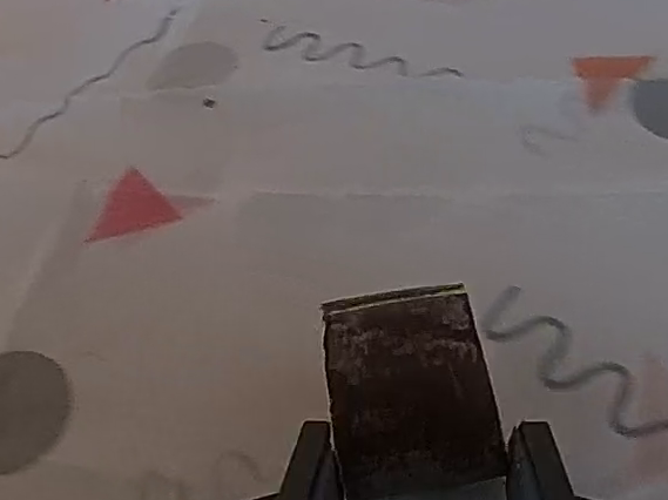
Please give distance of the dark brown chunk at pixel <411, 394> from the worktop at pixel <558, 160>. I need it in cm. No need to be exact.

approximately 9 centimetres

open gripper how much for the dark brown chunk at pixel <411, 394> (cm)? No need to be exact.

approximately 3 centimetres

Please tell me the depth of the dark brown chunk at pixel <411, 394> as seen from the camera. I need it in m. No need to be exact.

approximately 0.12 metres

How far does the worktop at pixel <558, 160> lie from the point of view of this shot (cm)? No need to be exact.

approximately 18 centimetres

